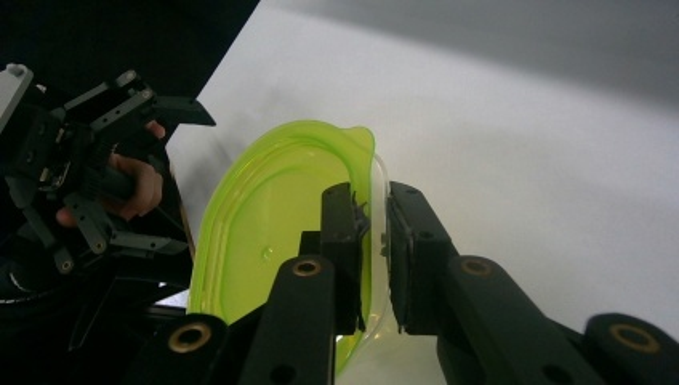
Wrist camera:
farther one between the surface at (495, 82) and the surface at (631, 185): The surface at (495, 82)
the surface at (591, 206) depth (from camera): 12 centimeters
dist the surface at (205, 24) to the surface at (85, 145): 101 centimeters
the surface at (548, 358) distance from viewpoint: 5 centimeters
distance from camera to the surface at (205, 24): 108 centimeters
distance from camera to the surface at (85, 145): 23 centimeters
